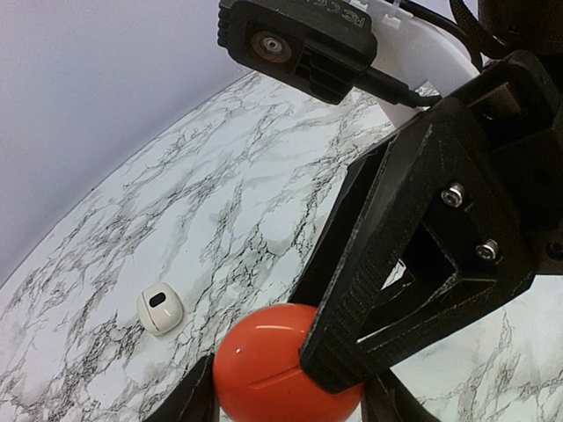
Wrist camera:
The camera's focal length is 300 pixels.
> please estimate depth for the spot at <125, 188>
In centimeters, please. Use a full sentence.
The depth of the spot at <125, 188> is 44.6 centimeters.
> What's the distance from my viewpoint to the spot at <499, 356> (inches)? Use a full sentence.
The spot at <499, 356> appears at a camera distance of 7.4 inches.
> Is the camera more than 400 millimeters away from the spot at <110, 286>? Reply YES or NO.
NO
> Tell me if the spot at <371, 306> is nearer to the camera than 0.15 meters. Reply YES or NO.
YES
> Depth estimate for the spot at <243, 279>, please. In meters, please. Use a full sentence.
From where the picture was taken, the spot at <243, 279> is about 0.293 meters away.
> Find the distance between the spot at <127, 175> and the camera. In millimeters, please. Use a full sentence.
The spot at <127, 175> has a depth from the camera of 469 millimeters.
